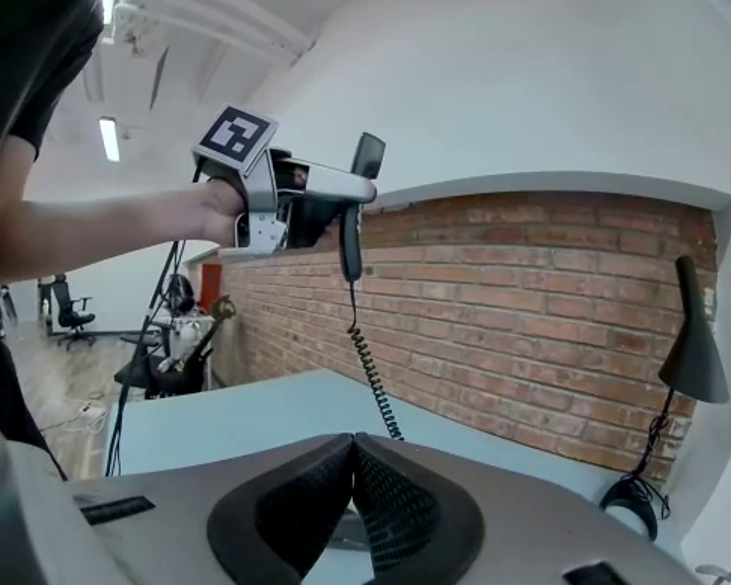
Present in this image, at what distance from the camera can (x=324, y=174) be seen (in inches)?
8.60

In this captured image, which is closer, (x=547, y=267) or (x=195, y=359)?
(x=547, y=267)

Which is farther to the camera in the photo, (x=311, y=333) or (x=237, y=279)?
(x=237, y=279)

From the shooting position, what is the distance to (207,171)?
0.630 feet

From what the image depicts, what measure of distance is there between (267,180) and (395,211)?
2.171 ft

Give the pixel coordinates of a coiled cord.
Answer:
[371, 370]

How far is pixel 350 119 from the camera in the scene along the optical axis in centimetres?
79.9

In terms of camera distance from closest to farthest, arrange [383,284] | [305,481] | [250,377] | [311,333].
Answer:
1. [305,481]
2. [383,284]
3. [311,333]
4. [250,377]

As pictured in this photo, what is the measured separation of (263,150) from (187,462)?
539 mm

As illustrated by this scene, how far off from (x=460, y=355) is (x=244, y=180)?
642 mm

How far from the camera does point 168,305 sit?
1.78m

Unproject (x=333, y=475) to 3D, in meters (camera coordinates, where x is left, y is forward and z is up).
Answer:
(0.013, 0.077, -0.076)

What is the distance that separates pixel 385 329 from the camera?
0.80m

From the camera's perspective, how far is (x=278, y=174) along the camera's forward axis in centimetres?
20.9

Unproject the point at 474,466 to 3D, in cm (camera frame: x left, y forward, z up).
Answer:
(-4.2, 6.7, -6.4)

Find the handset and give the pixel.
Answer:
(350,243)

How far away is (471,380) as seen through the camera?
58.9 centimetres

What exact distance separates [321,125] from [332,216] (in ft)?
3.08

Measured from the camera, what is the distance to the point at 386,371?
774 mm
